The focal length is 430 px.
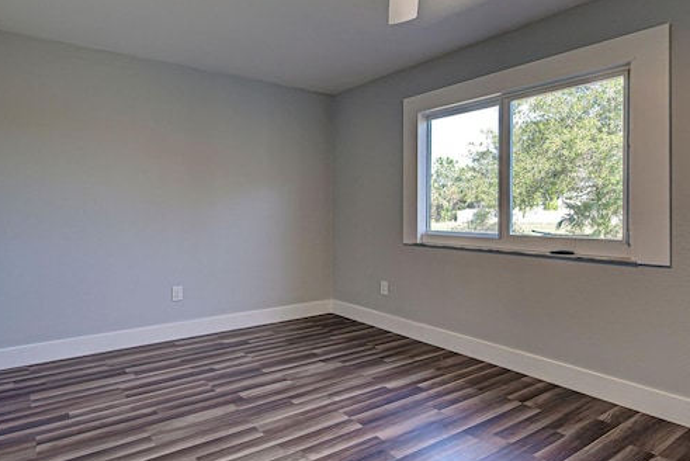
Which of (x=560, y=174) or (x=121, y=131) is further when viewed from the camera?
(x=121, y=131)

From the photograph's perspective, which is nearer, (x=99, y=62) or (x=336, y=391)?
(x=336, y=391)

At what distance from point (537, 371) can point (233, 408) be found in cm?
189

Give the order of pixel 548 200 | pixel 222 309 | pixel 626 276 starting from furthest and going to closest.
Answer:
pixel 222 309 > pixel 548 200 > pixel 626 276

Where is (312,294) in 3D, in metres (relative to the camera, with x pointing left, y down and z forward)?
(0.33, 0.67, 4.51)

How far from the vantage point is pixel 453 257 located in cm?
332

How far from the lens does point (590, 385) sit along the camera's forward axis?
2.46 m

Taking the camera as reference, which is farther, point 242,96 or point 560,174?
point 242,96

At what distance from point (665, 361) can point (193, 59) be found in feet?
12.4

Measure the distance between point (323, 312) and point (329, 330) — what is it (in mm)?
658

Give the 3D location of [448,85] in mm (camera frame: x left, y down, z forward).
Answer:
(-806, -1116, 3326)

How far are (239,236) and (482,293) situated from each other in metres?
2.22

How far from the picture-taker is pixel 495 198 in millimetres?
3077

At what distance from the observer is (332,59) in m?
3.51

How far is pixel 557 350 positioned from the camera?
8.65 feet

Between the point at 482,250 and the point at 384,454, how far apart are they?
1679mm

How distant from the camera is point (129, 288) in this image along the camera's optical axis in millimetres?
3505

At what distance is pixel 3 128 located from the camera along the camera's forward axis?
305cm

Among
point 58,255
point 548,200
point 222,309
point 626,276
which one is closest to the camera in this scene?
point 626,276

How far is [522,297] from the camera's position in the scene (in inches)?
111

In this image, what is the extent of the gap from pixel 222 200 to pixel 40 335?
1672 mm

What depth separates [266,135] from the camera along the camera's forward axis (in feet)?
13.7

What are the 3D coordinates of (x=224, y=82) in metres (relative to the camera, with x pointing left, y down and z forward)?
(1.06, -1.31, 3.92)
